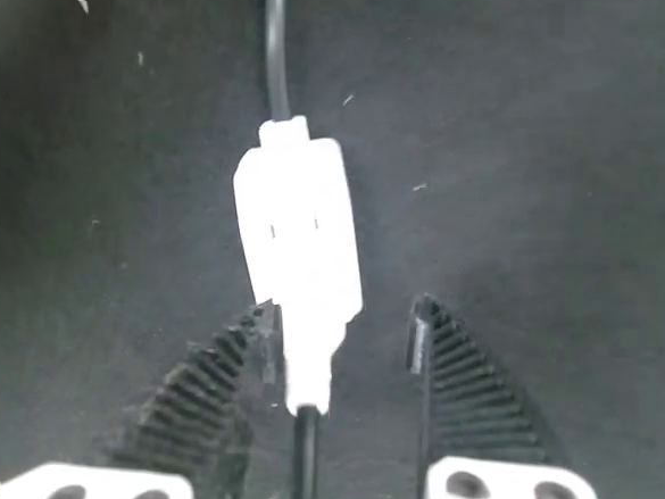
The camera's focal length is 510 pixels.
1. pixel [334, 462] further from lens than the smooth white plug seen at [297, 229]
Yep
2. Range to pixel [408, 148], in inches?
About 6 inches
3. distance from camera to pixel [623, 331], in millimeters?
About 176 millimeters
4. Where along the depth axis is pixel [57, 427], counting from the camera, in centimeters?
About 18 centimeters
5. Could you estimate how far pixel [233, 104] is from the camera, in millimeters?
About 140 millimeters
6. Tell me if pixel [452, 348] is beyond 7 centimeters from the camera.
Yep
